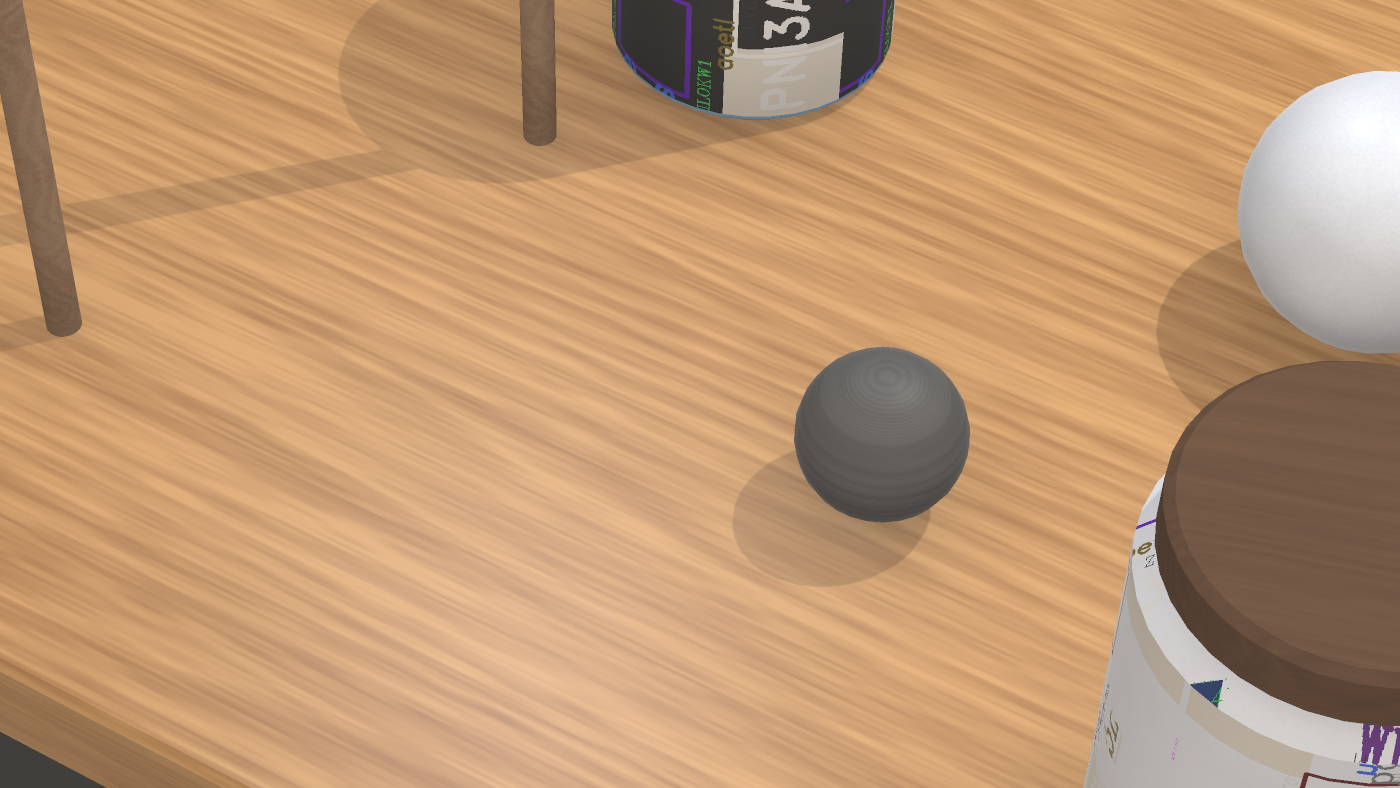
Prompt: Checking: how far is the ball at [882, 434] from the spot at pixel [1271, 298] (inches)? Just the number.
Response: 4.4

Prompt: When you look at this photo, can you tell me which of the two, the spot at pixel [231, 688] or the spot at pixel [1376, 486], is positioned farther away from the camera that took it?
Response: spot at pixel [231, 688]

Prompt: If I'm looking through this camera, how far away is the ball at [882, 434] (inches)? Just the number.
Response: 27.1

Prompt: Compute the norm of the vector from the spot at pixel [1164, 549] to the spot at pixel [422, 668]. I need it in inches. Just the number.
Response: 7.7

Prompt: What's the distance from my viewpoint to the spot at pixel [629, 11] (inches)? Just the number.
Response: 31.3

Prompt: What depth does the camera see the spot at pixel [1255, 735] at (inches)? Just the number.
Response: 21.7

